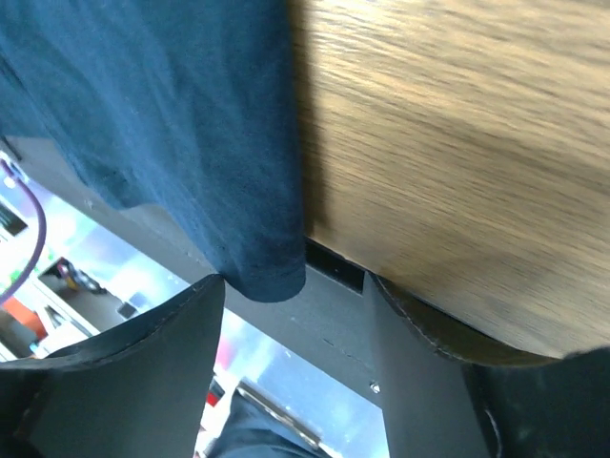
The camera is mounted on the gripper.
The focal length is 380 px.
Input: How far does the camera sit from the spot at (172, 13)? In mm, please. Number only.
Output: 80
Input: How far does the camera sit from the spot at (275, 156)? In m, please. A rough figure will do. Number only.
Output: 0.10
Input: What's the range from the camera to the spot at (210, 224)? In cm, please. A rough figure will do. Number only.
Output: 13
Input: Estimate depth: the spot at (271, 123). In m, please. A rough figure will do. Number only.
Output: 0.09
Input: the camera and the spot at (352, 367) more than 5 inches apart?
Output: yes
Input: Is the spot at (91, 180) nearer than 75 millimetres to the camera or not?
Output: no
